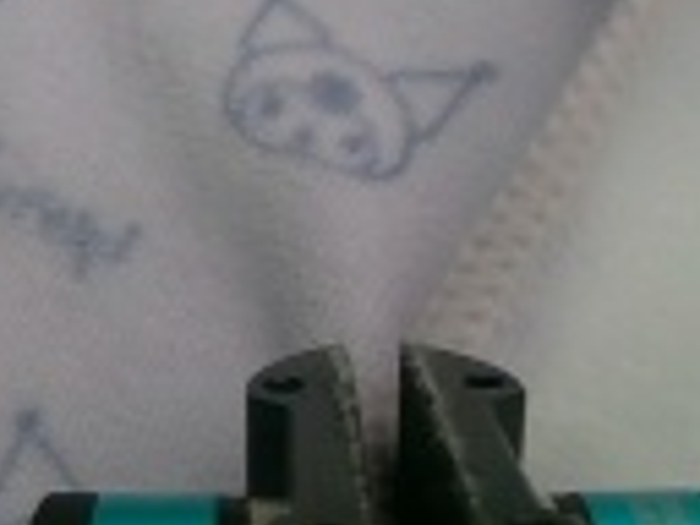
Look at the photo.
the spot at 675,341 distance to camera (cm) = 10.4
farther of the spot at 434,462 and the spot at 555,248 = spot at 555,248
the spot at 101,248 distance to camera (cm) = 11.6
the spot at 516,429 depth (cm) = 9.4
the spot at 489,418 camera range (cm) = 8.9
